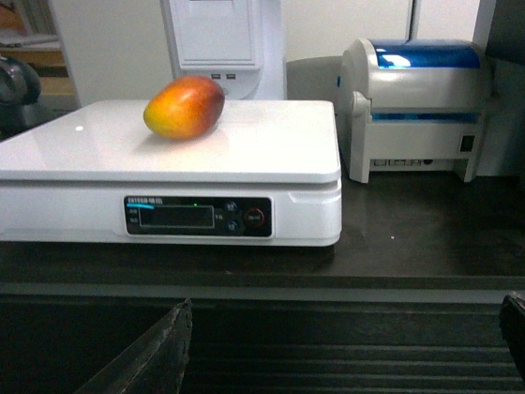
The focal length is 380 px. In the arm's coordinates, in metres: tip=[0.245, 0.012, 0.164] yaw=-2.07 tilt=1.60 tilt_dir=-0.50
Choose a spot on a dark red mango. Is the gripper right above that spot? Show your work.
Dark red mango: at (185, 107)
Spot straight below the gripper: below the picture
Gap right in the picture ≈ -0.135 m
Gap up in the picture ≈ 0.299 m
Picture right, in the arm's axes = (cos(yaw), sin(yaw)) = (cos(-2.07), sin(-2.07)) = (-0.479, -0.878)
Picture up, in the arm's axes = (-sin(yaw), cos(yaw)) = (0.878, -0.479)
Move = gap right * picture right + gap up * picture up = -0.135 * (-0.479, -0.878) + 0.299 * (0.878, -0.479) = (0.327, -0.025) m
New position = tip + move = (0.245, 0.012) + (0.327, -0.025) = (0.572, -0.013) m
Distance to move = sqrt(0.327^2 + (-0.025)^2) = 0.328 m
Lined up (within 0.02 m)? 0.328 >= 0.02, so no
